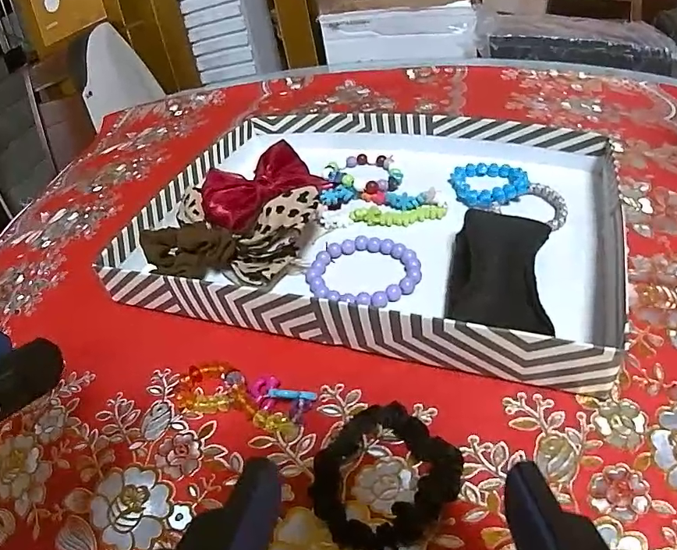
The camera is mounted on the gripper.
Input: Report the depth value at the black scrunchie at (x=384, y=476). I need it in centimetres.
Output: 19.4cm
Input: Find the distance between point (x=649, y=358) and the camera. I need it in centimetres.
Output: 20.9cm
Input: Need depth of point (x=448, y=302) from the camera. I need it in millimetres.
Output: 265mm
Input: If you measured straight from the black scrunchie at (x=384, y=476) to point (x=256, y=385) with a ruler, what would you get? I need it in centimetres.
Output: 8.5cm
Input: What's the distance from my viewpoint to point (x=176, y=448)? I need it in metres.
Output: 0.225m
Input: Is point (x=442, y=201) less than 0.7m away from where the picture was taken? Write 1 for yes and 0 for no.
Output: 1
